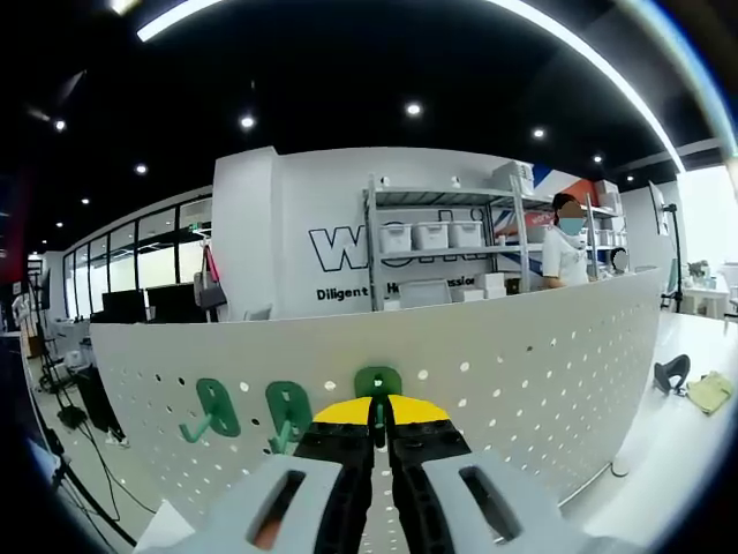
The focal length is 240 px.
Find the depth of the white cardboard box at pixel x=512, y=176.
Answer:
about 2019 millimetres
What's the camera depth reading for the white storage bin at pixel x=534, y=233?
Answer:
about 2408 millimetres
